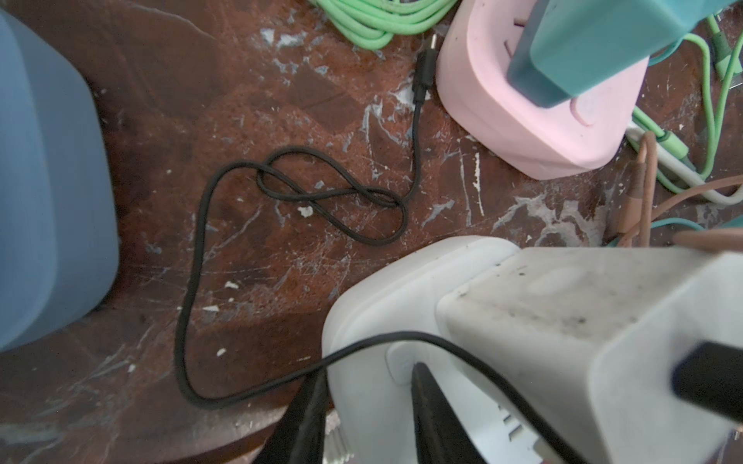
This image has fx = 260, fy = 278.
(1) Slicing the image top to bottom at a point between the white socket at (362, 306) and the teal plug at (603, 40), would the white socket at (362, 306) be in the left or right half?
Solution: left
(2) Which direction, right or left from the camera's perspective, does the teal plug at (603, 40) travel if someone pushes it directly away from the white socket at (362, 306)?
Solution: right
